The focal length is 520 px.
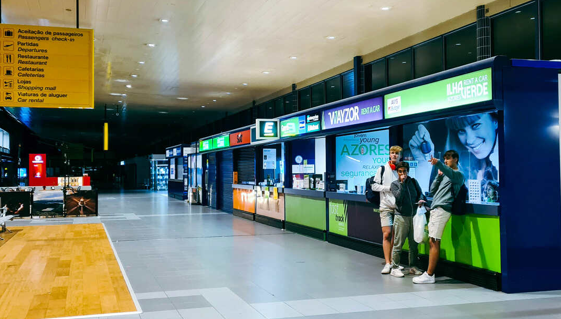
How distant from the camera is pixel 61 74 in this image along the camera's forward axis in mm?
7057

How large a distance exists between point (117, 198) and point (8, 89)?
22.8m

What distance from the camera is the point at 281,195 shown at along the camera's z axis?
13126 millimetres

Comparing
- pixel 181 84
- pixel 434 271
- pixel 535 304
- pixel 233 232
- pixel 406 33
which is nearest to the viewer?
pixel 535 304

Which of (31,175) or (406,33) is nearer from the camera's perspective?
(406,33)

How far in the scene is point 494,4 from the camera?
768cm

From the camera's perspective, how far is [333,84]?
43.0 feet

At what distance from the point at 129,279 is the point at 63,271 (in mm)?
1201

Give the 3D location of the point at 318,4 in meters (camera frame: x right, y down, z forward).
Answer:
(0.58, -2.31, 7.72)

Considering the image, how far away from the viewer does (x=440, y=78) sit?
658cm

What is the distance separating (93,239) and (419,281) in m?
7.15

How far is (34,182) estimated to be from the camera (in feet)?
65.5

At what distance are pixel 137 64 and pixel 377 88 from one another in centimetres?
554

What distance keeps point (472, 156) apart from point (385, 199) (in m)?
1.85

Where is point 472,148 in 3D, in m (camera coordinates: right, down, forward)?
(3.03, -0.17, 8.08)

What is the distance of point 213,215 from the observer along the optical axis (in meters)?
16.9

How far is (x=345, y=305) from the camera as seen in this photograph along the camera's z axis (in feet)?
17.7

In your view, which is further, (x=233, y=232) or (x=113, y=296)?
(x=233, y=232)

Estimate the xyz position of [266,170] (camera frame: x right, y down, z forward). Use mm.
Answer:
(-407, 332, 15734)

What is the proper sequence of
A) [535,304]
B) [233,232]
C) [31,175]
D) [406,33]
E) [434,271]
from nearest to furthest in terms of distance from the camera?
[535,304] → [434,271] → [406,33] → [233,232] → [31,175]

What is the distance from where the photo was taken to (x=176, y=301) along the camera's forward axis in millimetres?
5645

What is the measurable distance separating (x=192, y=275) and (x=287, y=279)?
1333 mm
